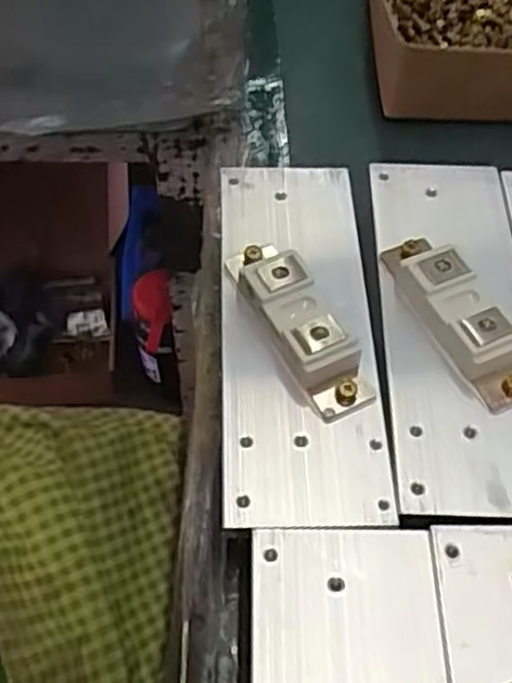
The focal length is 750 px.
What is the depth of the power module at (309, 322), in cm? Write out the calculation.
Edge pixels: (255, 243), (358, 410)
Real span ≈ 8.3 cm
Span in the image = sqrt((358 - 255)^2 + (410 - 243)^2) = 196 px
Distance = focal length * real span / span in the image = 750 * 8.3 / 196 = 31.8 cm
